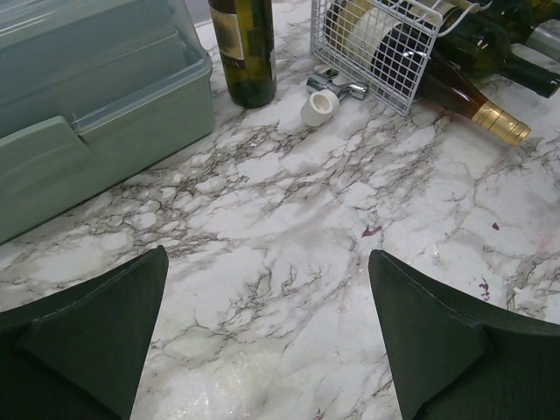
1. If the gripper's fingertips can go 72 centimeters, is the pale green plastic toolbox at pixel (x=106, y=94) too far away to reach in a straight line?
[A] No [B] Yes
[A] No
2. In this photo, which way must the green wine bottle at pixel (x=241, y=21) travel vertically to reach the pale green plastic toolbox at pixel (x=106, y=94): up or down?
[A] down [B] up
[A] down
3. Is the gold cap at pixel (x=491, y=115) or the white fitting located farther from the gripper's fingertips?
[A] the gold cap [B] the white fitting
[A] the gold cap
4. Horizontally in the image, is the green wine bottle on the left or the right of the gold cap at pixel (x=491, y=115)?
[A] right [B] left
[B] left
